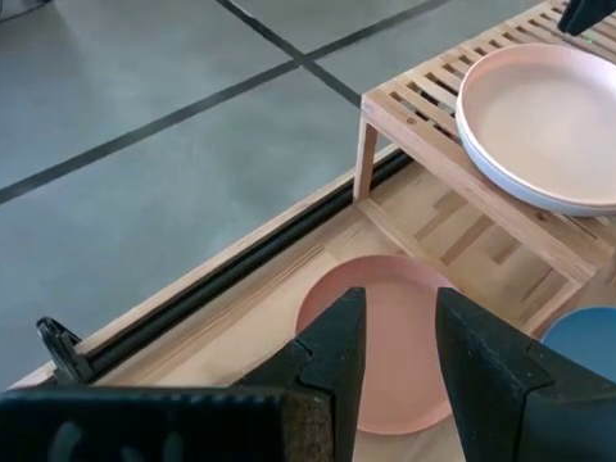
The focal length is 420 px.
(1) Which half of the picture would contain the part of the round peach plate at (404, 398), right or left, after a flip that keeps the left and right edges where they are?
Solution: right
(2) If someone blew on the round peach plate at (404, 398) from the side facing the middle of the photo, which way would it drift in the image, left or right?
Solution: right
